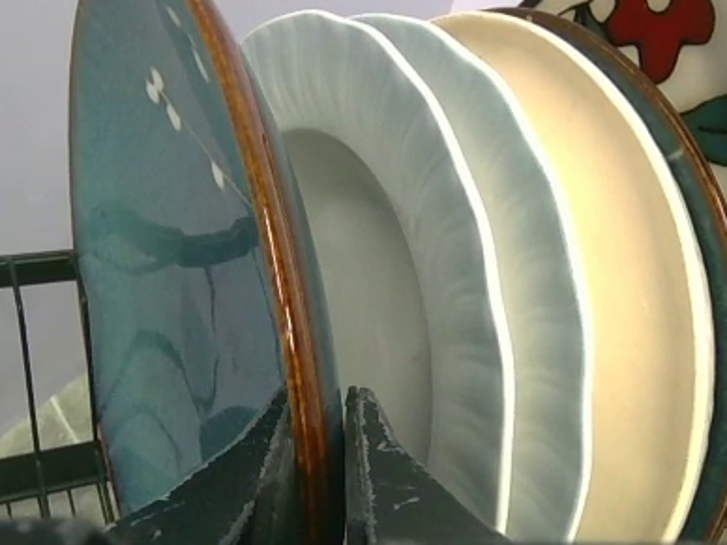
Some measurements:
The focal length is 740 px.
Give the 3D distance separating the surface at [141, 332] and the surface at [473, 135]. I need it in inches. Answer in JSON.
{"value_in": 5}
Distance between the surface at [643, 90] and the surface at [122, 124] please
I need it in inches. Answer in JSON.
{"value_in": 6}
Give me the range from the camera to the surface at [563, 396]. I need it in inches. Answer in JSON.
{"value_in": 6}
Can you tell me whether the surface at [643, 90] or the surface at [147, 467] is closer to the camera? Answer in JSON.
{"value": "surface at [643, 90]"}
From this vantage point, how far off is the surface at [561, 156] (inches)? Answer in JSON.
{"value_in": 7}
